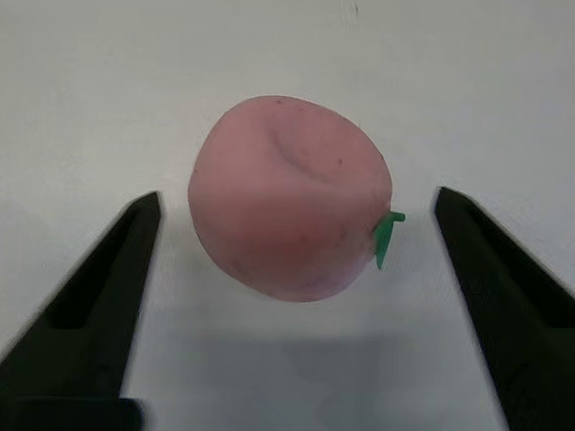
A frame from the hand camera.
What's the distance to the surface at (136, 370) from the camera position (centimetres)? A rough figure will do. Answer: 14 centimetres.
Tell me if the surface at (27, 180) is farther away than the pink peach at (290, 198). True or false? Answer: True.
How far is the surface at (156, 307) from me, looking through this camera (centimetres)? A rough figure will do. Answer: 14 centimetres.
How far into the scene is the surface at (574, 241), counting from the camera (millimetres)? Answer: 162 millimetres.
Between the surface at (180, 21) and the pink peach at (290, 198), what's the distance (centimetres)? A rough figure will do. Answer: 9 centimetres.
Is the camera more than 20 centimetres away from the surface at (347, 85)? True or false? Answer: False.
